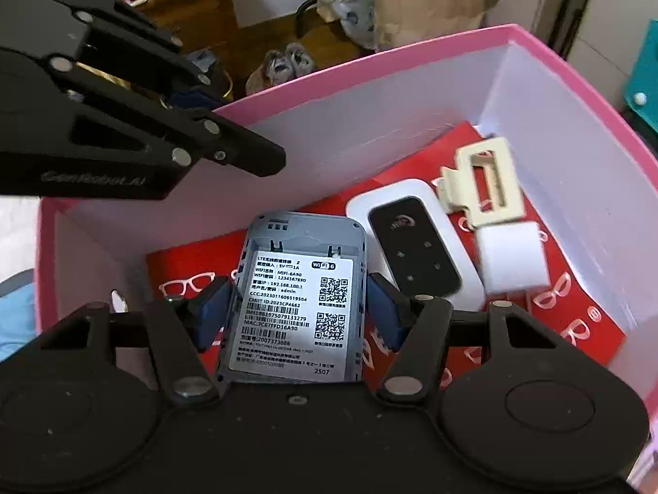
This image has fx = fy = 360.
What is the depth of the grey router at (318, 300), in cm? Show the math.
Physical span ≈ 5.0 cm
Endpoints: (234, 295), (365, 303)
Apparent span = √((365 − 234)² + (303 − 295)²) = 131 px
Distance from the camera = focal length × physical span ÷ apparent span = 360 × 5.0 ÷ 131 = 13.7 cm
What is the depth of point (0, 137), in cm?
6.4
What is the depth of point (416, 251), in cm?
19.9
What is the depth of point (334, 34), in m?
1.471
